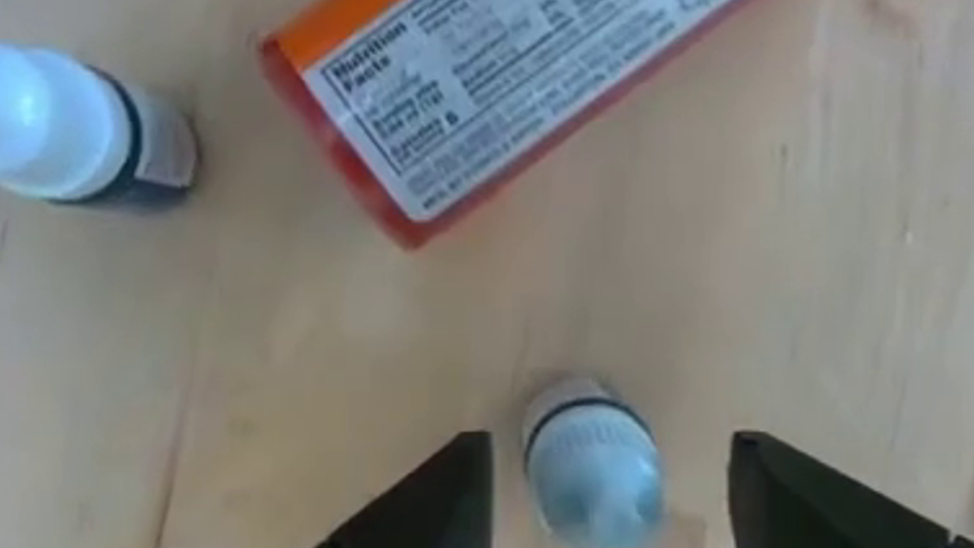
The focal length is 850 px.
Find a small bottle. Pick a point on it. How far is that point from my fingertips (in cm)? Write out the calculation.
Where the fingertips would meet: pixel (634, 481), depth ≈ 10.9 cm
Small bottle: pixel (32, 120), depth ≈ 9.0 cm
Forward = object depth - fingertip depth = 9.0 - 10.9 = -1.9 cm
Right of the fingertips ≈ -6.7 cm
Down from the fingertips ≈ -4.2 cm
Total distance = sqrt(forward^2 + right^2 + down^2) = sqrt((-1.9)^2 + (-6.7)^2 + (-4.2)^2) = 8.1 cm
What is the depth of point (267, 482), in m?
0.135
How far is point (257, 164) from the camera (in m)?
0.131
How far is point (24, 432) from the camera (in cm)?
13.3
